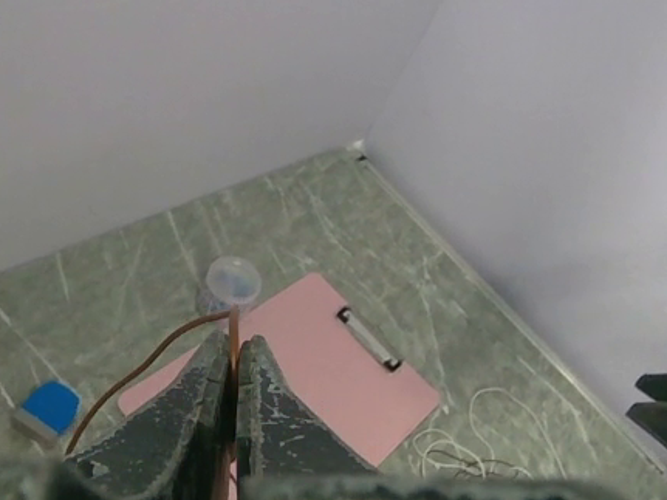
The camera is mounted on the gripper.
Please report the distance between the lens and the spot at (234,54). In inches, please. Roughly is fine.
26 inches
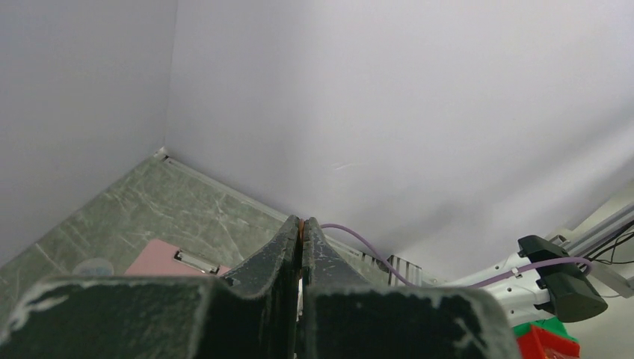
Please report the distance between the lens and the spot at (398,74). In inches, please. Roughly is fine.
25 inches
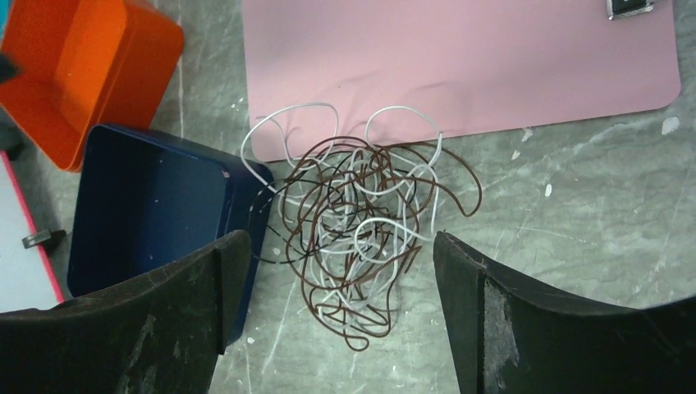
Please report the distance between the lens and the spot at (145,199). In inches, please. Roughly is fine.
15 inches
